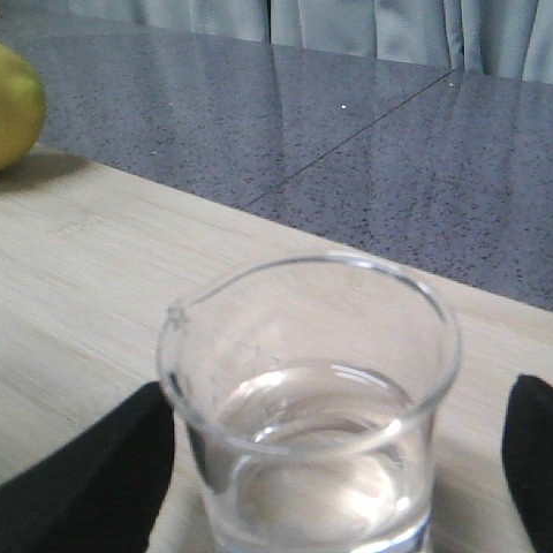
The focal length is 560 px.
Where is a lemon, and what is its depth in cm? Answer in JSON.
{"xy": [4, 104], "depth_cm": 24.5}
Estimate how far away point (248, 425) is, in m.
0.121
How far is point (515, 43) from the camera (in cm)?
48.0
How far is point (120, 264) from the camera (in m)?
0.213
